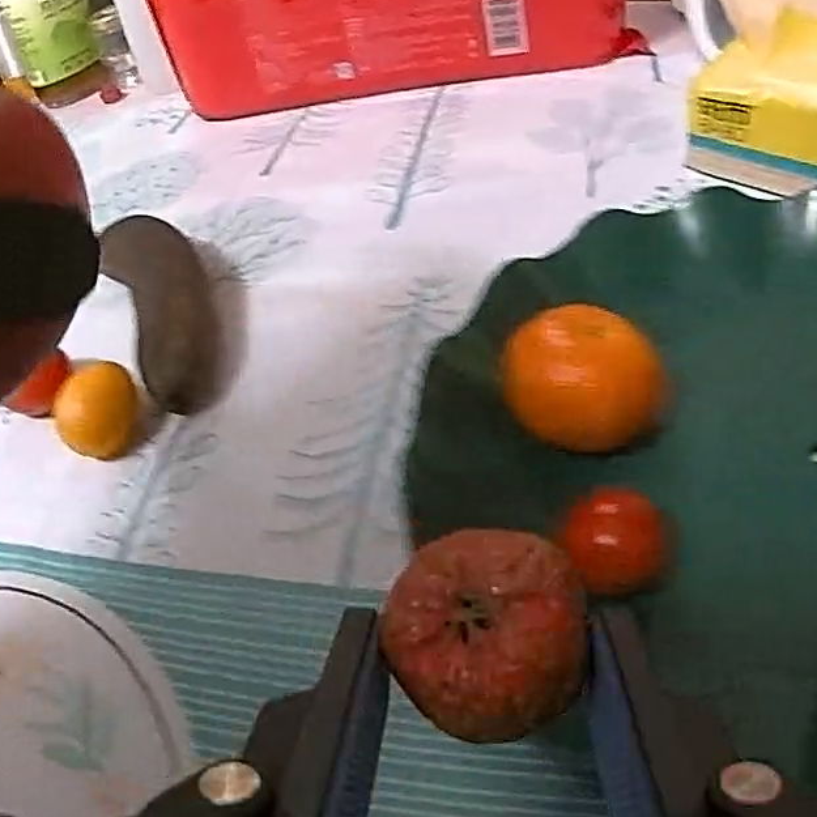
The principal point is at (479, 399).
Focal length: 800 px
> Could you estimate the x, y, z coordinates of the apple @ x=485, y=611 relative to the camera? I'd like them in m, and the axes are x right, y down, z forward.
(0.000, 0.026, 0.107)
